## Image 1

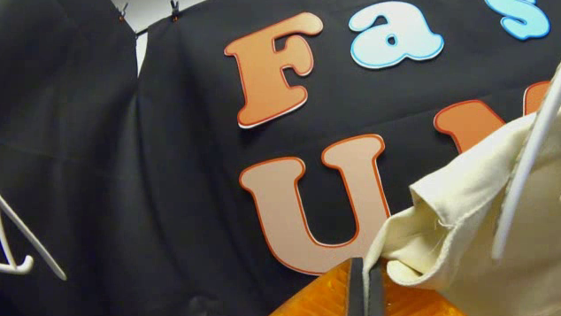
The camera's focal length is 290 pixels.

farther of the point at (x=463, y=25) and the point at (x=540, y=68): the point at (x=463, y=25)
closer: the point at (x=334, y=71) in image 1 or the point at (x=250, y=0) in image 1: the point at (x=334, y=71) in image 1
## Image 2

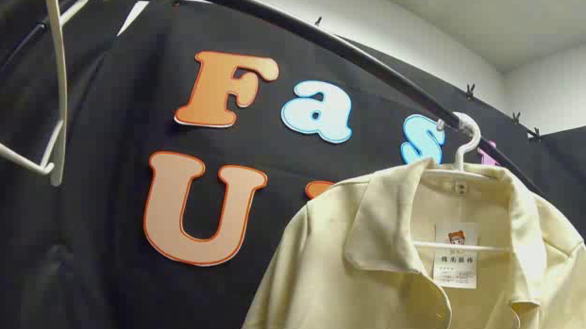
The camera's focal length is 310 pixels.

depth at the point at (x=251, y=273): 704 mm
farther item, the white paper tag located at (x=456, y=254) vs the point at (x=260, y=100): the point at (x=260, y=100)
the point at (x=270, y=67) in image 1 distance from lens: 668 mm
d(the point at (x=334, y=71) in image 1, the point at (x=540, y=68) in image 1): 492 mm
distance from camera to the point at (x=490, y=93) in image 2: 2059 mm
